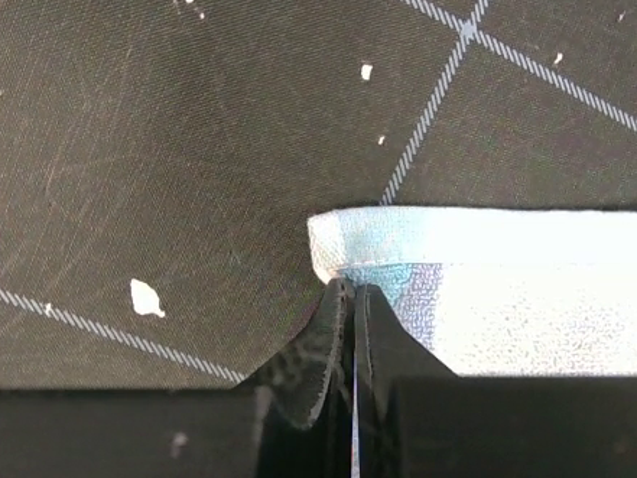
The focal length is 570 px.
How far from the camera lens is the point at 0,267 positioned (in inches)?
5.73

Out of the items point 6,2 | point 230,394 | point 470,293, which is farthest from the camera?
point 470,293

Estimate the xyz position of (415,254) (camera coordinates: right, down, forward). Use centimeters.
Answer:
(2.6, 0.4, 15.1)

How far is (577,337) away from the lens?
0.520 feet

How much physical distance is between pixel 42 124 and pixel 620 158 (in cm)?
14.9

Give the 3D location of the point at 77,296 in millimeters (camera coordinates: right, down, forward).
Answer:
(-61, 15, 148)

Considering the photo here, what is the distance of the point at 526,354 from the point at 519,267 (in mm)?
26

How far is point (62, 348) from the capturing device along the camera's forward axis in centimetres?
15.1

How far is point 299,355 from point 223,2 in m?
0.086

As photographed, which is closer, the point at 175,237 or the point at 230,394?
the point at 230,394

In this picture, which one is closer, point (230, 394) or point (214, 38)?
point (230, 394)

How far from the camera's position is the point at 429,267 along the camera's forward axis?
152 millimetres

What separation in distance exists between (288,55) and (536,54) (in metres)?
0.064

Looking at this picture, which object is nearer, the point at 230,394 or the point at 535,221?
the point at 230,394

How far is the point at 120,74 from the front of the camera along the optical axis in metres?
0.137

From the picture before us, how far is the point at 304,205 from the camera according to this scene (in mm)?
147

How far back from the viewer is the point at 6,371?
15.2 cm

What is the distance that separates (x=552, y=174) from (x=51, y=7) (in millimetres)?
130

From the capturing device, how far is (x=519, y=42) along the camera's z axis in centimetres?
14.1

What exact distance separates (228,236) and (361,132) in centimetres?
4.3

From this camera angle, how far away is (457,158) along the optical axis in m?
0.146

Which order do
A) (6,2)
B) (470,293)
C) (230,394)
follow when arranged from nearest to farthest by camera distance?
(230,394), (6,2), (470,293)

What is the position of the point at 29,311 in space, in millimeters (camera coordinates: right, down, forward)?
(-72, 18, 148)
